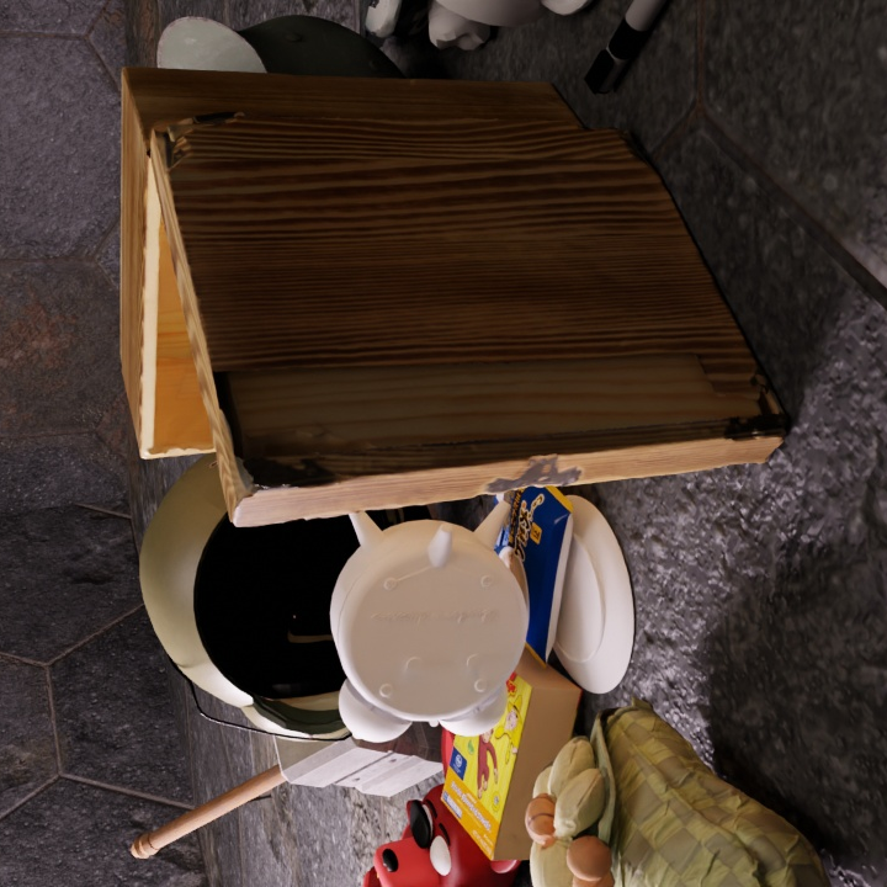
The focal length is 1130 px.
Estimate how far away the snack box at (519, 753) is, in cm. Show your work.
Opposite edges: (536, 653), (470, 836)
Actual span: about 14.0 cm
Apparent span = sqrt((536 - 470)^2 + (836 - 653)^2) = 195 px
Distance from the camera = focal length * actual span / apparent span = 1130 * 14.0 / 195 = 81.1 cm
